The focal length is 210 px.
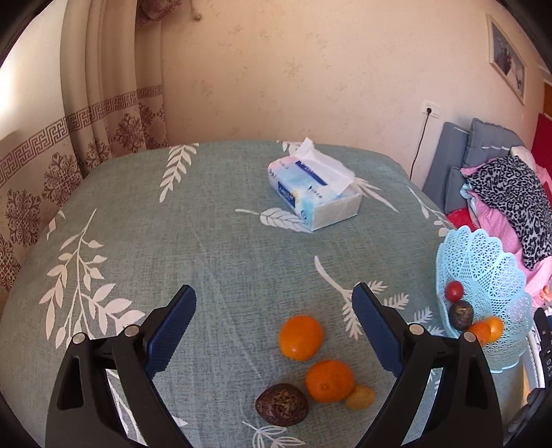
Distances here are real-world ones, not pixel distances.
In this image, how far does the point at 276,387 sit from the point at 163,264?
7.09 inches

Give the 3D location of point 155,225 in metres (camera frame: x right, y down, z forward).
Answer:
(-0.166, -0.004, 0.267)

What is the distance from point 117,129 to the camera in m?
0.508

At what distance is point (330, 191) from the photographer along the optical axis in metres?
0.269

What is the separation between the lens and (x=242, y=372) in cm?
15.2

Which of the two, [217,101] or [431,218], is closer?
[431,218]

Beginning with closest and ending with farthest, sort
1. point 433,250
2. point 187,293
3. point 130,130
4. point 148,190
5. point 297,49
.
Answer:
point 187,293 → point 433,250 → point 148,190 → point 130,130 → point 297,49

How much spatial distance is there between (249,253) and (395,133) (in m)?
1.240

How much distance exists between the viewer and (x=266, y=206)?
313 mm

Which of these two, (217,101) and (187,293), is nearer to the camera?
(187,293)

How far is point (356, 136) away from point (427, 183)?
72.9cm

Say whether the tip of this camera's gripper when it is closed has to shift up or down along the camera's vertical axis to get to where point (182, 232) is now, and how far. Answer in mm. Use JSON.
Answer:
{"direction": "up", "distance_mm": 29}

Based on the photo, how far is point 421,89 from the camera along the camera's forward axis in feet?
2.719

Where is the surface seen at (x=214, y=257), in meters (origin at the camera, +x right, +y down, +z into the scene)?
(-0.068, 0.034, 0.238)

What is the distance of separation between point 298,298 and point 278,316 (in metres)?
0.029

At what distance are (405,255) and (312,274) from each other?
5.78 inches

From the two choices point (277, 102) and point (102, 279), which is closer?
point (102, 279)

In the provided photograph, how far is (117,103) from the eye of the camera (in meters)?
0.453

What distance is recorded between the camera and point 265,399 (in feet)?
0.403

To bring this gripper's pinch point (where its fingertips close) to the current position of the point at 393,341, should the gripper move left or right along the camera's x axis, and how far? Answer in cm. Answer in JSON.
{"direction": "right", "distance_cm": 4.6}

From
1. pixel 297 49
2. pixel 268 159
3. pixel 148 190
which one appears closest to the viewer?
pixel 148 190

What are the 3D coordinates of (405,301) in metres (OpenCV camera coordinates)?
(0.157, 0.088, 0.208)

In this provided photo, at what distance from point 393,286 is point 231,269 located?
0.632ft

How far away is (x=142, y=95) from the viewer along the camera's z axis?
68.0 cm

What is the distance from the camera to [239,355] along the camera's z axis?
0.164m

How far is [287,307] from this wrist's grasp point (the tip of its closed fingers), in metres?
0.086

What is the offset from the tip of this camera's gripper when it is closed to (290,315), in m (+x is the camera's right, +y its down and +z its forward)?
(0.017, 0.052, 0.066)
